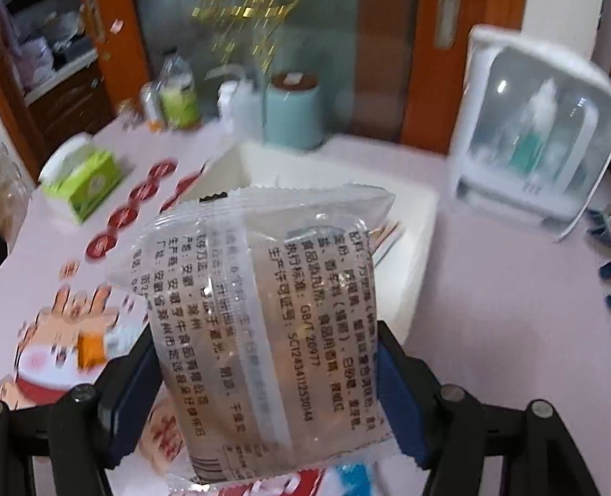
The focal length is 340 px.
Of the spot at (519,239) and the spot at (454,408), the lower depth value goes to the spot at (454,408).
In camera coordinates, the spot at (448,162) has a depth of 58.2 centimetres.
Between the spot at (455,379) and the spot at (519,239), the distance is 28.9 centimetres.
